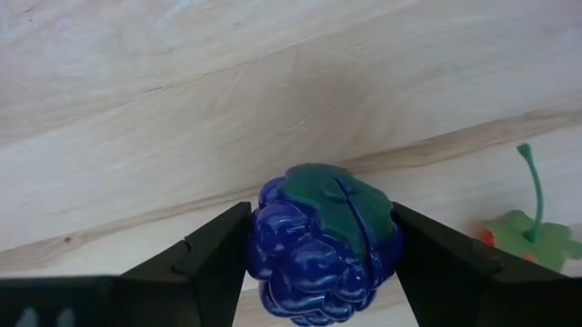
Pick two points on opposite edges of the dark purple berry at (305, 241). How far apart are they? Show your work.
Actual size ≈ 4.2 cm
Endpoints: (252, 224), (394, 271)
Size in pixels = √((394 - 252)² + (271 - 224)²) = 150 px
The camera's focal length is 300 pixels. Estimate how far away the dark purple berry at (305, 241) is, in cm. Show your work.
Depth = focal length × actual size / size in pixels = 300 × 4.2 / 150 = 8.4 cm
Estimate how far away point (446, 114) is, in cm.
10.6
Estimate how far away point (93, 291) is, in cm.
3.5
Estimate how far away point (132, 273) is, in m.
0.058
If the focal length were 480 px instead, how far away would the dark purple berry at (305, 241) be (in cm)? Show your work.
Depth = focal length × actual size / size in pixels = 480 × 4.2 / 150 = 13.4 cm
